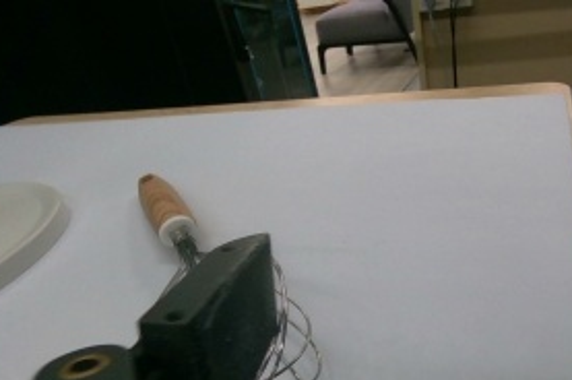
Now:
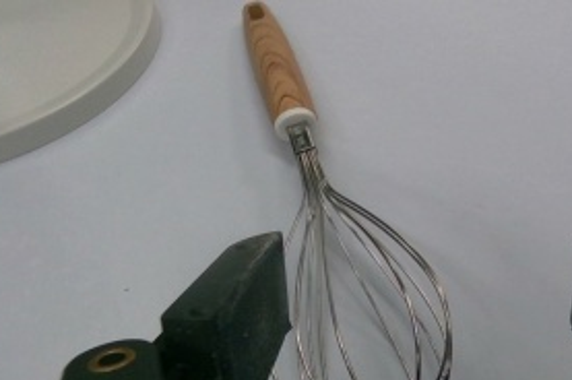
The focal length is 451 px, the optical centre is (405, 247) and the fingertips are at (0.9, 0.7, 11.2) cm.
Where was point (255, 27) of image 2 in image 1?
[144, 186]
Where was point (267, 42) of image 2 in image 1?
[153, 190]
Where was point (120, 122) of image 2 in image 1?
[28, 283]
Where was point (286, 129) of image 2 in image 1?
[169, 235]
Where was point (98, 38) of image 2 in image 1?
[11, 231]
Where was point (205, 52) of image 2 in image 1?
[107, 219]
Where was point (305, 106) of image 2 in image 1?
[183, 215]
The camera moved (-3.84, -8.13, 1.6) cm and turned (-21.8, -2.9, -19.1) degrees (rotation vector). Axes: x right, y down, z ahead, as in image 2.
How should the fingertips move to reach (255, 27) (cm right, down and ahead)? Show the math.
Same point in image 1: (144, 186)
Lens distortion: small
Corrected for the turn = (144, 186) rotated by (21.8, 2.9, 19.1) degrees = (201, -98)
Disparity in y = -98 - 27 = -125 px
Pixels from centre = -98 - 247 = -345 px
Depth = (focal length * move down - pixels from centre * move ahead) / disparity = (451 * (-8.13) - (-345) * 1.6) / (-125) = (-3666.63 - (-552)) / (-125) = -3114.63 / (-125) = 24.9 cm
Right of the camera = (x - centre x) * depth / focal length = (255 - 405) * 24.9 / 451 = -8.3 cm
Down from the camera = (y - centre y) * depth / focal length = (27 - 247) * 24.9 / 451 = -12.1 cm
From the fingertips = (right, down, depth) - fingertips = (-8.3, -12.1, 24.9) - (0.9, 0.7, 11.2) = (-9.2, -12.8, 13.7) cm
If I closed now, would that point be between the fingertips? no
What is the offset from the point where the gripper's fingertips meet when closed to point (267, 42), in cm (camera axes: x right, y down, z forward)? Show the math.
Same point in image 1: (153, 190)
Lens distortion: small
Corrected for the turn = (153, 190) rotated by (21.8, 2.9, 19.1) degrees = (210, -89)
Disparity in y = -89 - 42 = -131 px
Pixels from centre = -89 - 247 = -336 px
Depth = (focal length * move down - pixels from centre * move ahead) / disparity = (451 * (-8.13) - (-336) * 1.6) / (-131) = (-3666.63 - (-537.6)) / (-131) = -3129.03 / (-131) = 23.9 cm
Right of the camera ~ -7.4 cm
Down from the camera ~ -11.0 cm
From the fingertips = (right, down, depth) - fingertips = (-7.4, -11.0, 23.9) - (0.9, 0.7, 11.2) = (-8.3, -11.7, 12.7) cm
If I closed now, would that point be between the fingertips? no
